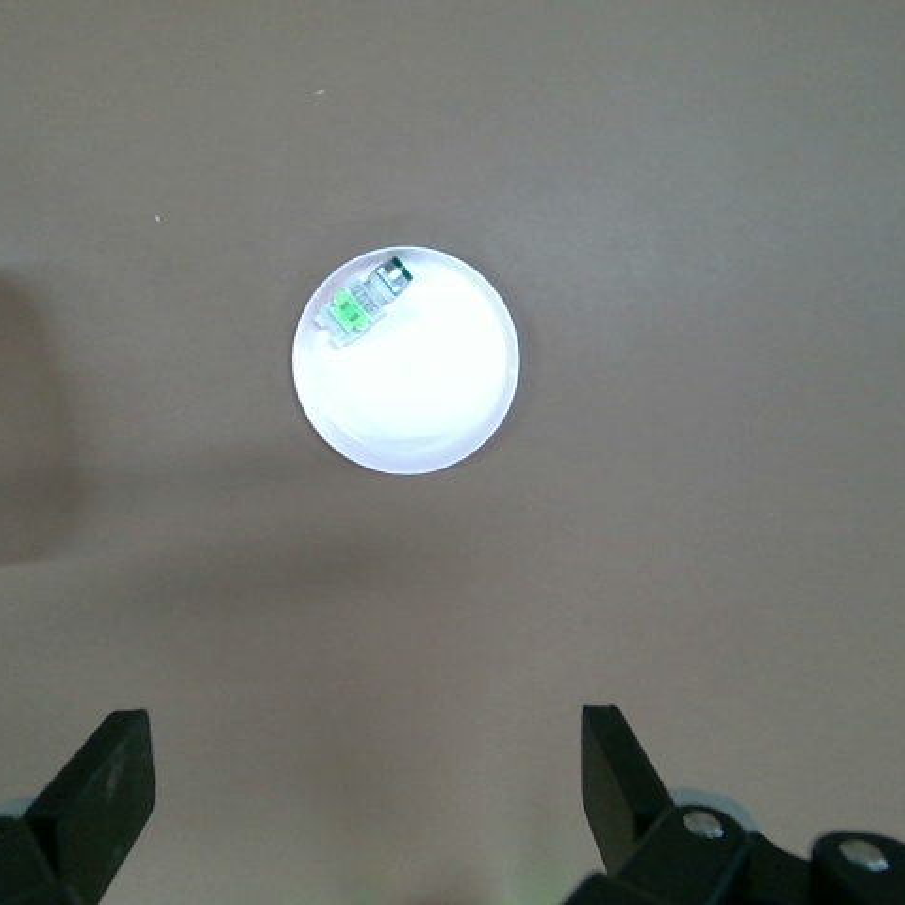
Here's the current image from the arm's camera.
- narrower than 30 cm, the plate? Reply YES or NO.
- YES
